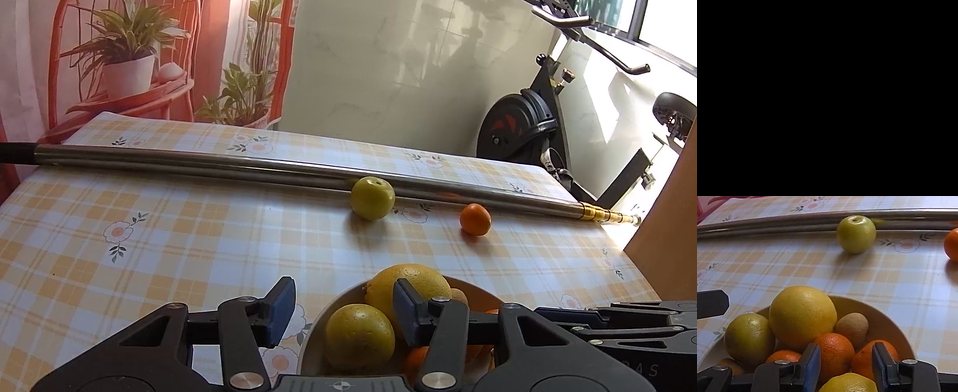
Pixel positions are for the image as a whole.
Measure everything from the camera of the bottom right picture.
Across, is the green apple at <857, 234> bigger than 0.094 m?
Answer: No
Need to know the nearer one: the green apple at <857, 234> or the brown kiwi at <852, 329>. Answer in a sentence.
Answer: Of the green apple at <857, 234> and the brown kiwi at <852, 329>, nearest the camera position is the brown kiwi.
